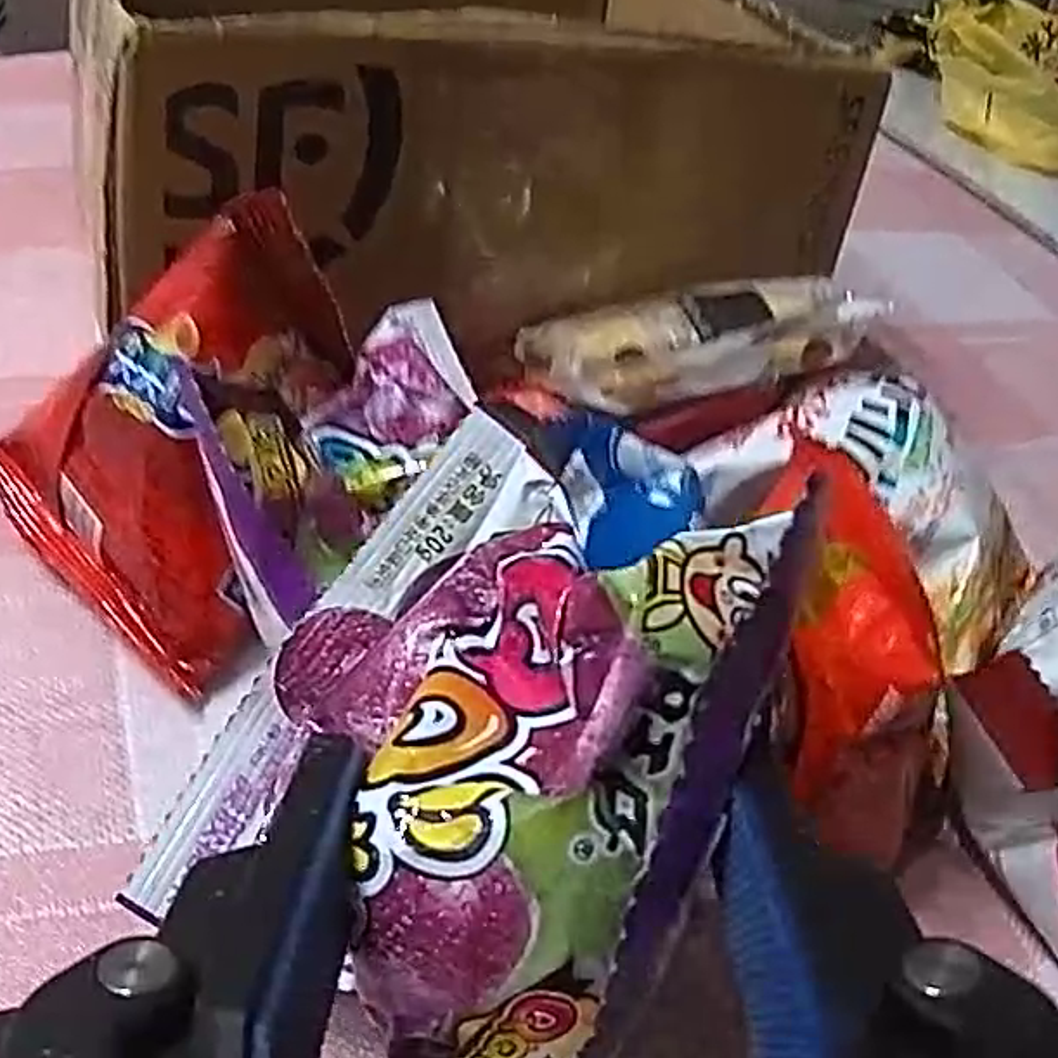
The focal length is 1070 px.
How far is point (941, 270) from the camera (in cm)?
59.9
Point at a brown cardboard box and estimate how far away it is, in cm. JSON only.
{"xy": [516, 125], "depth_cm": 32.8}
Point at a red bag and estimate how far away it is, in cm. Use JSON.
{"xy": [103, 470], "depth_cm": 26.0}
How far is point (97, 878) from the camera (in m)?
0.227
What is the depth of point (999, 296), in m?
0.586
